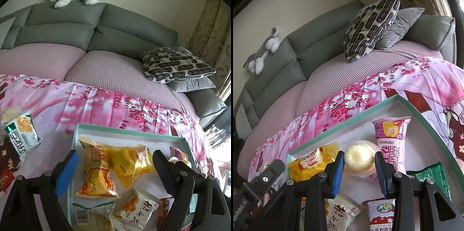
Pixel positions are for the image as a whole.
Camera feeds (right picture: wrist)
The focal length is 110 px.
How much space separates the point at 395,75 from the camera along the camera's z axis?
28.0 cm

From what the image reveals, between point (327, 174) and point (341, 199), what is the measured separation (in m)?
0.089

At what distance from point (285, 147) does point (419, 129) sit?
36.7 cm

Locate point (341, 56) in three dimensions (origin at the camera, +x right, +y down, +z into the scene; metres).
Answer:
(-0.049, -0.371, 0.618)

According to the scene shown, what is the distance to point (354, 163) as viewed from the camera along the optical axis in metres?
0.099

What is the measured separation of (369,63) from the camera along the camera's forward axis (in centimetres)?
39.0

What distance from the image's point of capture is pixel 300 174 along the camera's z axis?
149 millimetres

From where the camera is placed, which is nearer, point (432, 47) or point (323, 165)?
point (323, 165)

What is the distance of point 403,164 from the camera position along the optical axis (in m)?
0.110

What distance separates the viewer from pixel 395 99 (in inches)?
7.68

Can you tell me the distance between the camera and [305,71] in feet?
2.758

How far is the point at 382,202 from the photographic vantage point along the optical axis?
94mm

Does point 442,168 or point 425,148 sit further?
point 425,148

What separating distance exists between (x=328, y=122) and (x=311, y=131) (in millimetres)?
55

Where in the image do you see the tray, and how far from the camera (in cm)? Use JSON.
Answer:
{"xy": [338, 128], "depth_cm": 21.5}

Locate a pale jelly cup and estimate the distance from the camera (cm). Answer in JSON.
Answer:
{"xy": [359, 158], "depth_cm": 9.8}

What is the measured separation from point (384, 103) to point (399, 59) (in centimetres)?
27.9

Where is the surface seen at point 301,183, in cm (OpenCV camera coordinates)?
(-3.8, 5.1, 6.7)

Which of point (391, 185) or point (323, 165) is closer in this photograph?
point (391, 185)

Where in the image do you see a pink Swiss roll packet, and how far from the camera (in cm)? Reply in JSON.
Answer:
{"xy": [391, 144], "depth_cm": 12.7}
